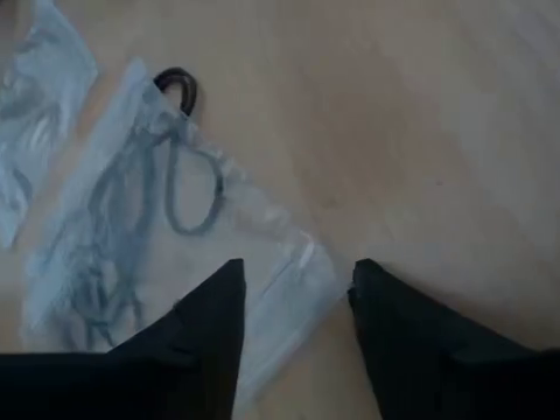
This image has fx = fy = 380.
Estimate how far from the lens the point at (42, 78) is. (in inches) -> 10.3
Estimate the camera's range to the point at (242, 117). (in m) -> 0.139
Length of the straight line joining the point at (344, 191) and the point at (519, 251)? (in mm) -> 45
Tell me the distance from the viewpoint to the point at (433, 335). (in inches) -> 2.5
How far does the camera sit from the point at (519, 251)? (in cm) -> 8.5
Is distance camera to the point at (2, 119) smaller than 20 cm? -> No
